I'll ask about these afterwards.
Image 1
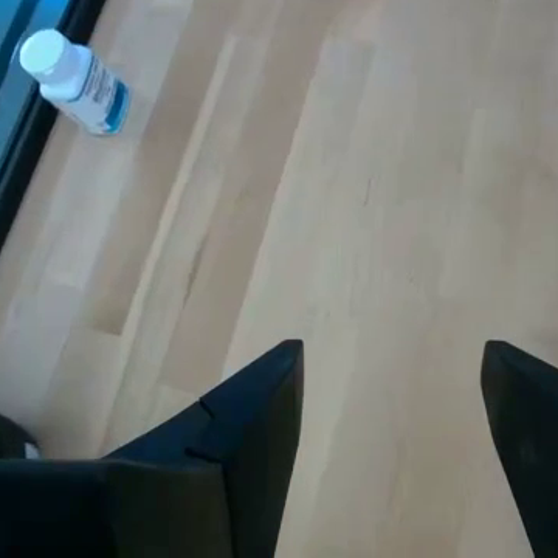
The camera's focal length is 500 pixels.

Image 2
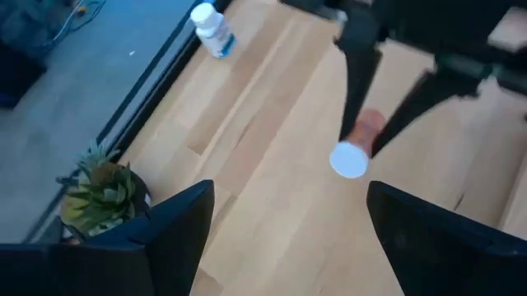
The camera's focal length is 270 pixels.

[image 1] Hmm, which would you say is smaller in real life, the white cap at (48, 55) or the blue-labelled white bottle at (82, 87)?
The white cap
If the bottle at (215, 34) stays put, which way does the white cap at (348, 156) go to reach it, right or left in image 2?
Left
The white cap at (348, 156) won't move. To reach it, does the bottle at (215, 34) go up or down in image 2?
Down
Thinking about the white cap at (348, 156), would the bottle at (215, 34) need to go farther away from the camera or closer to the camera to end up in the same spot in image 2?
Closer
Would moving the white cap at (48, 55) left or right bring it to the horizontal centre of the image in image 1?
Right
